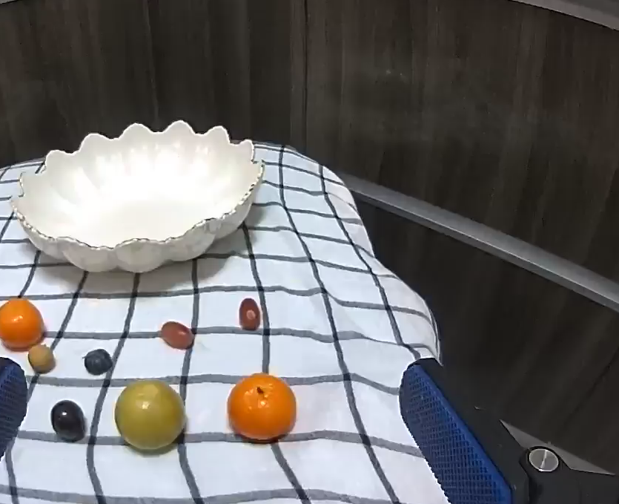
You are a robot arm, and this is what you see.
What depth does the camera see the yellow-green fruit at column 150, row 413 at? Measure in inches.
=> Around 10.4in.
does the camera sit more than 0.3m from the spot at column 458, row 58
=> Yes.
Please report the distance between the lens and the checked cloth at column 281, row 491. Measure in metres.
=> Around 0.256m.
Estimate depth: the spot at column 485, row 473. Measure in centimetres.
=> Around 7.4cm.
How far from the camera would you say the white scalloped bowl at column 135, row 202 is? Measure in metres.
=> Around 0.534m.
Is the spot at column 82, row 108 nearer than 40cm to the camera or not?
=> No.
